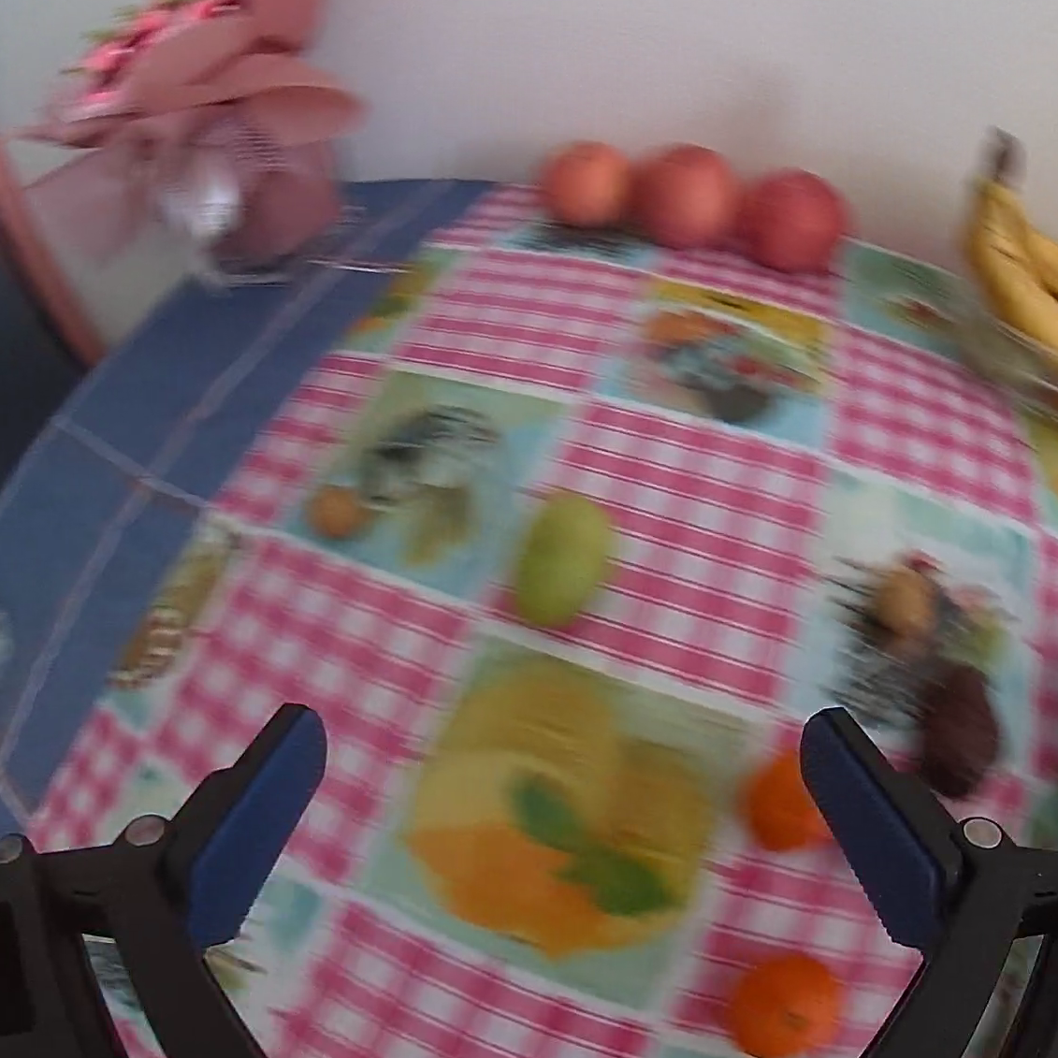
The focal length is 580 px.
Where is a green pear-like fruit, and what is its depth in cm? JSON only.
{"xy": [566, 554], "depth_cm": 20.3}
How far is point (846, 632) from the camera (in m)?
0.21
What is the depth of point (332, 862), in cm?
17.8
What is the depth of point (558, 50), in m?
0.33
